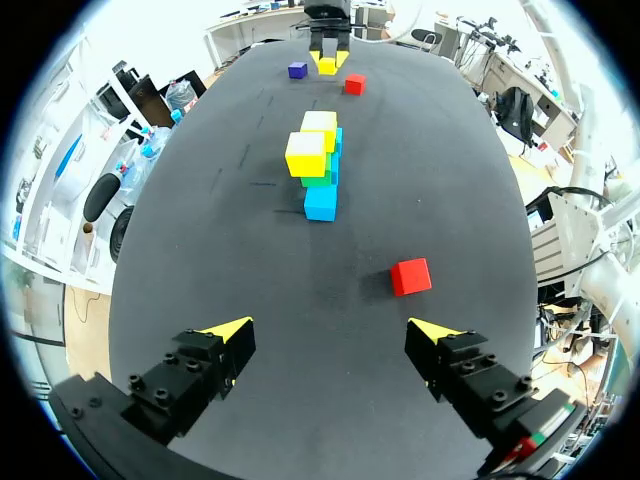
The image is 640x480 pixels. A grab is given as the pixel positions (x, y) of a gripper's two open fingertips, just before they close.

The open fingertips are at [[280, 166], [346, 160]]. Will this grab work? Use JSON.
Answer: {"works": true}

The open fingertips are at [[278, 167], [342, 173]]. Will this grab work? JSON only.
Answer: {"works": true}

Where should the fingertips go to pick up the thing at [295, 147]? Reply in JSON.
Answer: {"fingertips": [[282, 161], [345, 160]]}

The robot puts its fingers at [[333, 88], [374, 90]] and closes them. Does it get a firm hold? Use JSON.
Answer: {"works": true}

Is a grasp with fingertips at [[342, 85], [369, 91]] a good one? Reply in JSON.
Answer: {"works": true}

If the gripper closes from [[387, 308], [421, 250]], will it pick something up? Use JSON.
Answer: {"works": true}

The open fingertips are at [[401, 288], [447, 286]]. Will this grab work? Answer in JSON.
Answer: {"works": false, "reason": "finger_hits_object"}

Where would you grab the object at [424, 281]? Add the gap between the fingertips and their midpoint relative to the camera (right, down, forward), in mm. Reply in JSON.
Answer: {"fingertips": [[403, 256], [412, 302]], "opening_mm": 49, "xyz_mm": [82, 36, 206]}

